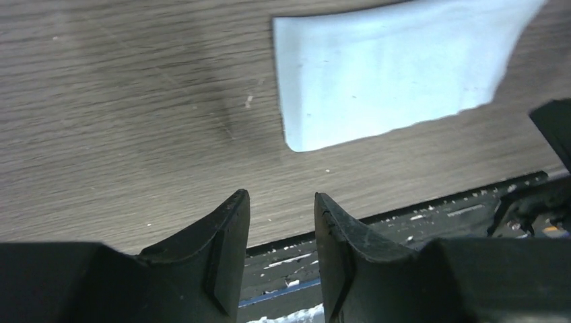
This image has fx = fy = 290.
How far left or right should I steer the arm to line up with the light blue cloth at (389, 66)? 0.06 m to the right.
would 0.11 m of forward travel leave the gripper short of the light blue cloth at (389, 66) No.
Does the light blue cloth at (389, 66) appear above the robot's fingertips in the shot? Yes.
